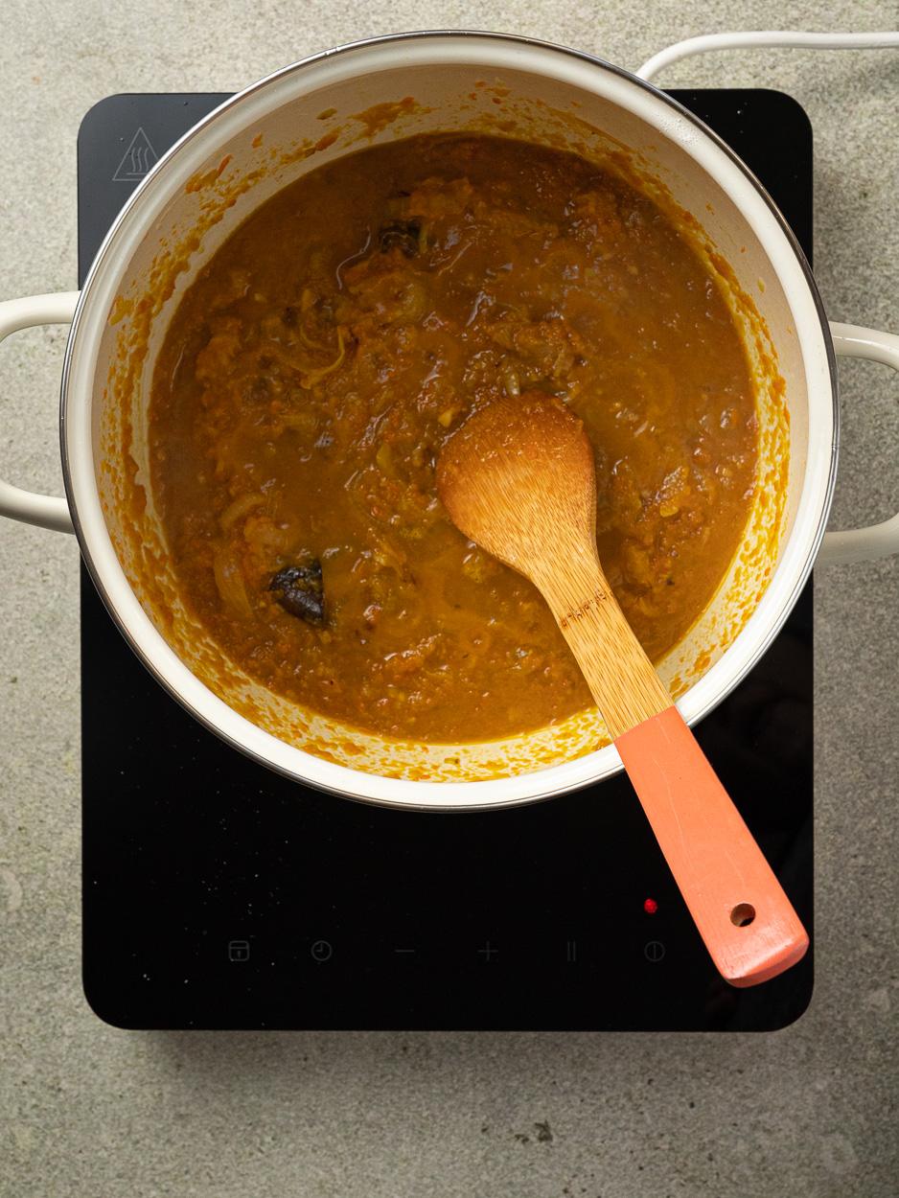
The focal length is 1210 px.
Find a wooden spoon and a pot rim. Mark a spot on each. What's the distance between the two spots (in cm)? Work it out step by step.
Wooden spoon: at (654, 742), depth ≈ 39.2 cm
Pot rim: at (342, 772), depth ≈ 40.9 cm
Difference across the image ≈ 10.3 cm
Depth difference = 40.9 - 39.2 = 1.7 cm
Distance = √(difference across the image² + depth difference²) = √(10.3² + 1.7²) = 10.4 cm
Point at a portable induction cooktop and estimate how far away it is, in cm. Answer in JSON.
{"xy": [409, 881], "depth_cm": 47.0}
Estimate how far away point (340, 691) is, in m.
0.456
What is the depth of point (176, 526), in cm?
45.1
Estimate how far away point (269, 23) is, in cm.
49.1
